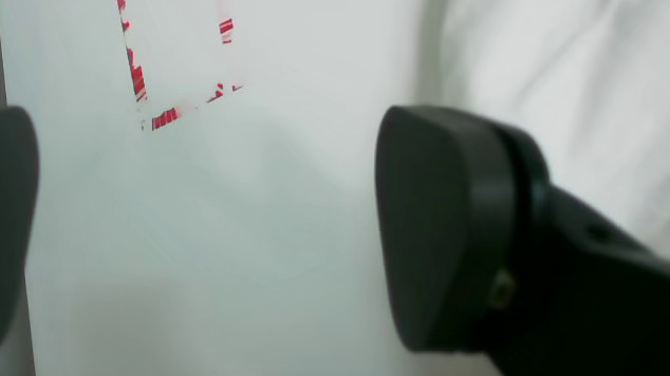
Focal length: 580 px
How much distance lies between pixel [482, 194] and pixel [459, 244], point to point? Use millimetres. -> The distance separating pixel [482, 194] and pixel [459, 244] is roughly 8 millimetres.
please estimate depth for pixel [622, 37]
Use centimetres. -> Looking through the camera, pixel [622, 37] is about 24 centimetres away.
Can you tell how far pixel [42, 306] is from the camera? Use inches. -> Relative to the camera, pixel [42, 306] sits at a depth of 15 inches.
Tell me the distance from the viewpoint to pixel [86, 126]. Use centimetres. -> Looking through the camera, pixel [86, 126] is about 39 centimetres away.
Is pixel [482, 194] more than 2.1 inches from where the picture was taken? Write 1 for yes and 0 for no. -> 1
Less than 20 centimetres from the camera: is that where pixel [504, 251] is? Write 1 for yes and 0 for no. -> 1
